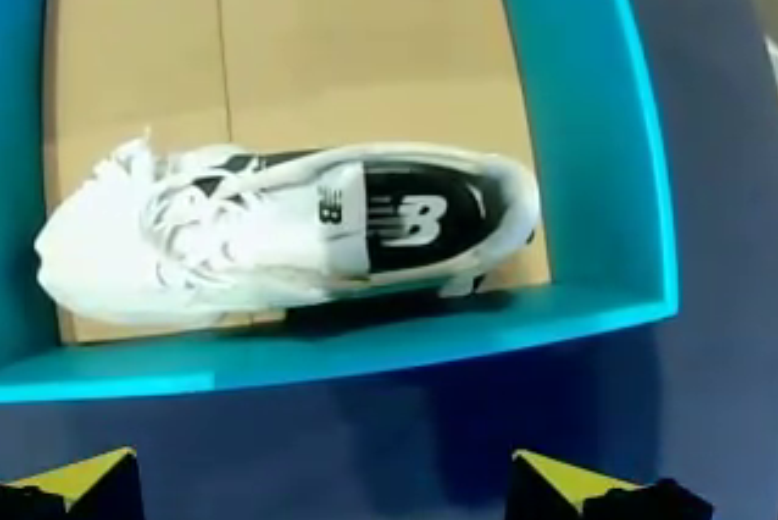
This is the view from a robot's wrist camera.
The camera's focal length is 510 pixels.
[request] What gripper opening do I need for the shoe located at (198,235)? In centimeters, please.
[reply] 7.3 cm
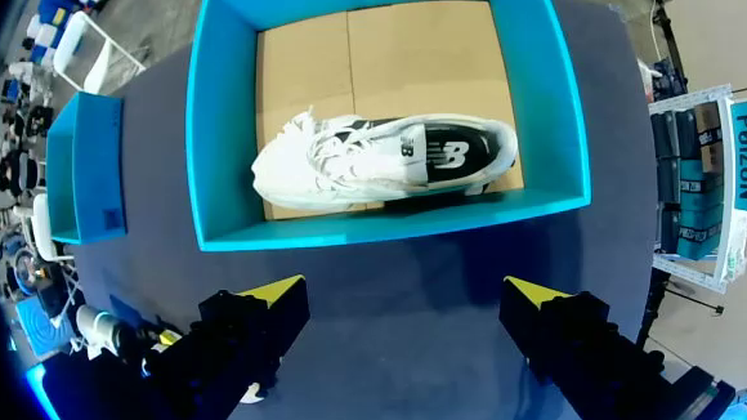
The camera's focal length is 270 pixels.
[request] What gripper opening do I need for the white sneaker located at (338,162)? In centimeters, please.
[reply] 7.2 cm
